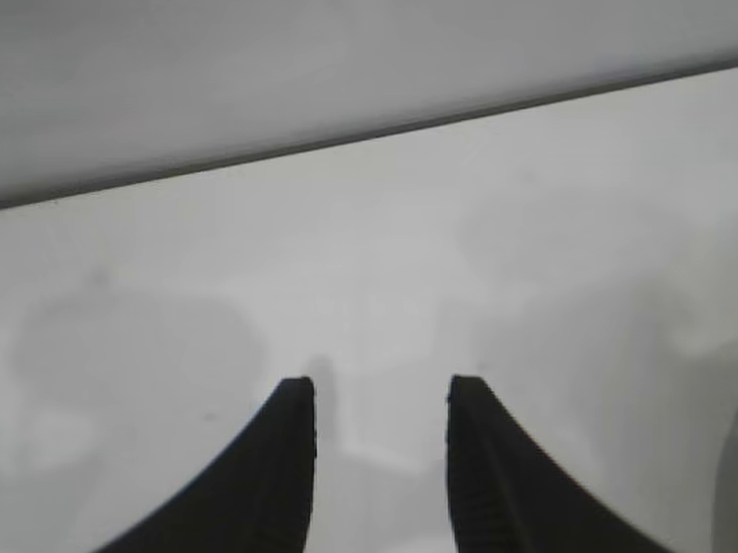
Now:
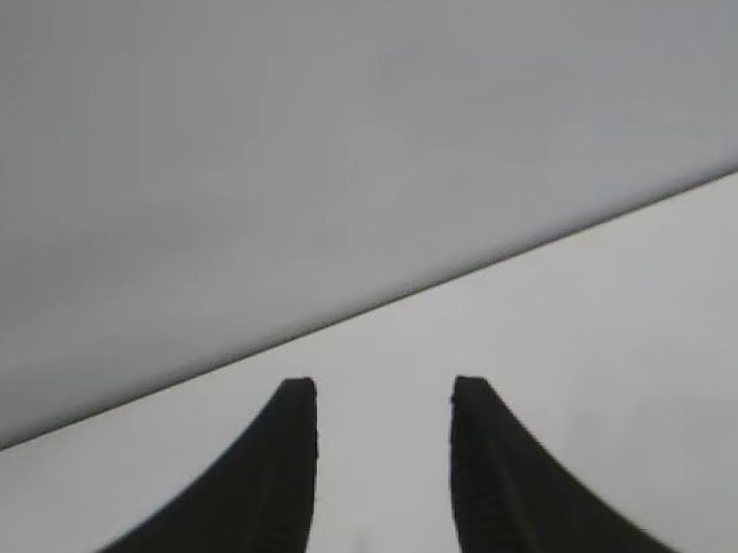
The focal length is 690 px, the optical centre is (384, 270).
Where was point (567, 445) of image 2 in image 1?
[556, 378]
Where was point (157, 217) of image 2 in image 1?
out of view
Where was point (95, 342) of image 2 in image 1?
out of view
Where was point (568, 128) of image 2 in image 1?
out of view
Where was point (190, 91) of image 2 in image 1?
out of view
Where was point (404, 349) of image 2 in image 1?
[365, 207]
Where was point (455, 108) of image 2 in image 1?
out of view
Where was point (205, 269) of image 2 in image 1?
[60, 36]
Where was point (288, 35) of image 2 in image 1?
out of view
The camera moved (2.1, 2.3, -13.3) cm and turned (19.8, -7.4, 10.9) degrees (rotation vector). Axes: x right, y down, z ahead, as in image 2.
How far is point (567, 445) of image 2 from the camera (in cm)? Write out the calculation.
Match in image 1: (556, 378)
Lens distortion: small
Without the rotation = (556, 378) rotated by (-19.8, 7.4, -10.9) degrees = (728, 606)
Parallax in x = 728 - 567 = 161 px
Pixels from centre = 728 - 384 = 344 px
Depth = (focal length * move right - pixels from centre * move ahead) / parallax = (690 * 2.1 - 344 * (-13.3)) / 161 = (1449 - (-4575.2)) / 161 = 6024.2 / 161 = 37.4 cm
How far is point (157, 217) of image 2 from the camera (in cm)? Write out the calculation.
Match in image 1: out of view, so can't triangulate
Depth ≈ 31.2 cm
